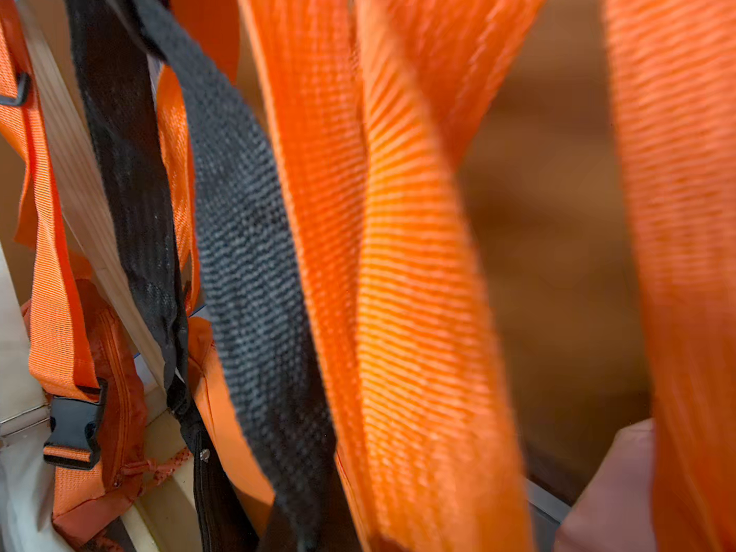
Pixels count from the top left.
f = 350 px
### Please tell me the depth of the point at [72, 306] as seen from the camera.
8.1 inches

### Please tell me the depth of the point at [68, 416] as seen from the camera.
9.4 inches

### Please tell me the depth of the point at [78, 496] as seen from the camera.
10.1 inches

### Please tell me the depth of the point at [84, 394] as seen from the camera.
9.2 inches

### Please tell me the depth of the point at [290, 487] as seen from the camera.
2.7 inches

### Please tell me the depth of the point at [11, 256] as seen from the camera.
7.9 inches

